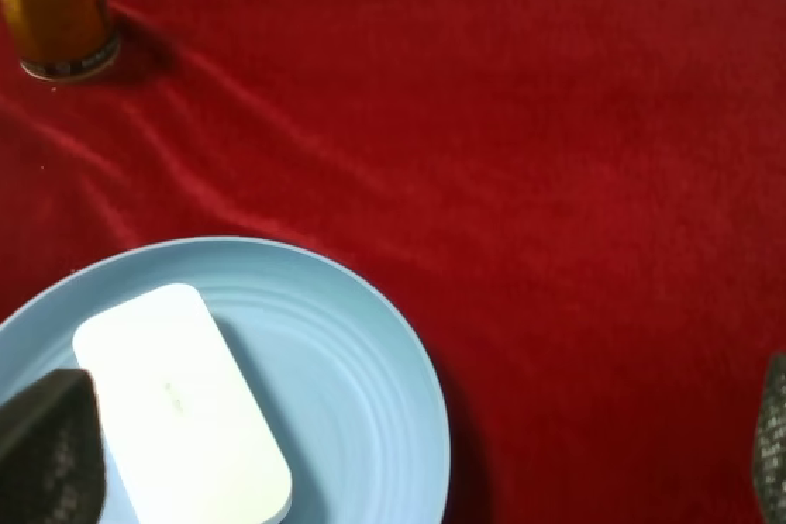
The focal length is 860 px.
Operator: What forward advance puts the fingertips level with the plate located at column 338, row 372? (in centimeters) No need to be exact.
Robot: 25 centimeters from the fingertips.
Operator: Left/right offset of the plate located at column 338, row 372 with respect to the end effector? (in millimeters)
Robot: Roughly 24 millimeters left for the plate located at column 338, row 372.
